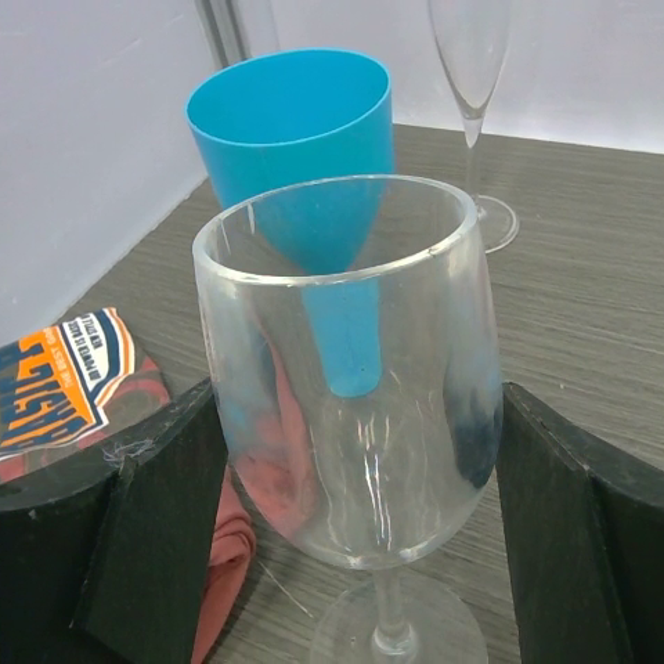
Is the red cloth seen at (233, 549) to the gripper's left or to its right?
left
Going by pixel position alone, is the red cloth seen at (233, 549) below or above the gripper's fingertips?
below
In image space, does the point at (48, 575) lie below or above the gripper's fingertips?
below
